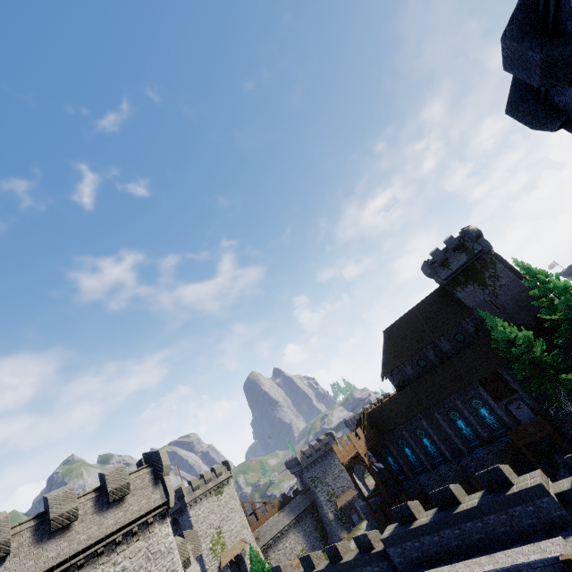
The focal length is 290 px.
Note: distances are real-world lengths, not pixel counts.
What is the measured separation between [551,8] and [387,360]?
136 feet

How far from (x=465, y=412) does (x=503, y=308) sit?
1294 cm

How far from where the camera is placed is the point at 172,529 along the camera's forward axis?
50.9 m

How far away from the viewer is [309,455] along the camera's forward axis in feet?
212

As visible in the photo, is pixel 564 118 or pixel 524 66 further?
pixel 564 118

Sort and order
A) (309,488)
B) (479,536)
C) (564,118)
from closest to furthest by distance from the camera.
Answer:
1. (564,118)
2. (479,536)
3. (309,488)

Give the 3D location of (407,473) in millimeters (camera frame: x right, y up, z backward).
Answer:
(15690, -24080, -36781)

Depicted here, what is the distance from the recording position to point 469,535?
48.6 ft

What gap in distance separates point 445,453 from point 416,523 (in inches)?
855

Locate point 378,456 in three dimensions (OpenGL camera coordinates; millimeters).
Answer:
(12836, -23626, -39688)

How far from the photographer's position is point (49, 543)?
16203 millimetres

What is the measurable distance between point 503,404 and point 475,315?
1016 centimetres

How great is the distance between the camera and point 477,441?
3259 centimetres

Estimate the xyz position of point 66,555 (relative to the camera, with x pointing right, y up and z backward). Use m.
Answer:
(-12.49, -15.34, -16.28)

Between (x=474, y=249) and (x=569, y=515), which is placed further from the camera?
(x=474, y=249)

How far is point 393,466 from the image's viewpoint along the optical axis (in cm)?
3841

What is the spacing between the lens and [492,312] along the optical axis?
3447 cm

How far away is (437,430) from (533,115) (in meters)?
36.3

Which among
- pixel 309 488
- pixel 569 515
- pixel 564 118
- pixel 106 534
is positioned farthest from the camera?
pixel 309 488

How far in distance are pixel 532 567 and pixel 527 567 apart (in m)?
0.17

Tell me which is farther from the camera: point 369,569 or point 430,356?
point 430,356

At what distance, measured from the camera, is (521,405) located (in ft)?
121

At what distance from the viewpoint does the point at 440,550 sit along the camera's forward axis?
51.3 feet
